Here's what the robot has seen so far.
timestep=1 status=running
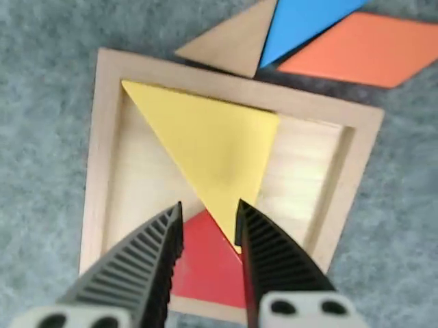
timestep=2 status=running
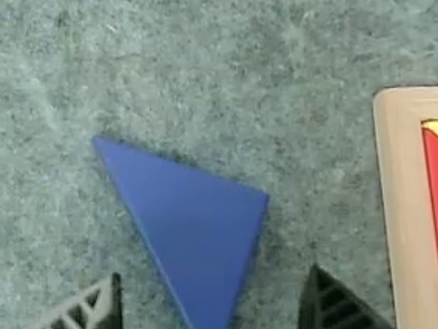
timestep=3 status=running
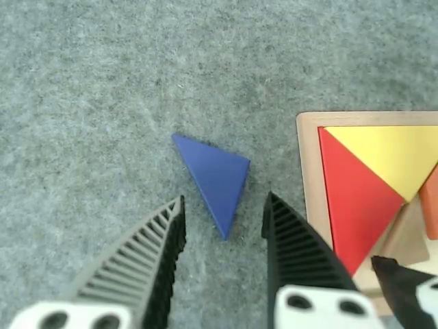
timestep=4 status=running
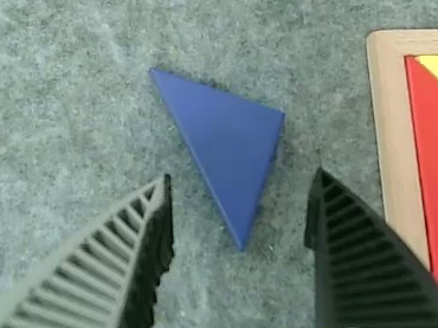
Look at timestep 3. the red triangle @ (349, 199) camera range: 0.185 m
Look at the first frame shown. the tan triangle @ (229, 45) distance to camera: 0.124 m
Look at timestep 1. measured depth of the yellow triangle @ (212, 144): 0.133 m
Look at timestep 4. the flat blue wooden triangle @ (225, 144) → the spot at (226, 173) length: 0.009 m
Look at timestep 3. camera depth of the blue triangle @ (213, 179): 0.174 m
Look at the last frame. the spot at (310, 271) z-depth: 0.182 m
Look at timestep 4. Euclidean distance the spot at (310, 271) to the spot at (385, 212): 0.033 m
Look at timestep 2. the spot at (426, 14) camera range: 0.216 m
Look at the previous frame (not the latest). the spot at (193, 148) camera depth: 0.177 m
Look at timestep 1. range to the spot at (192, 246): 0.154 m
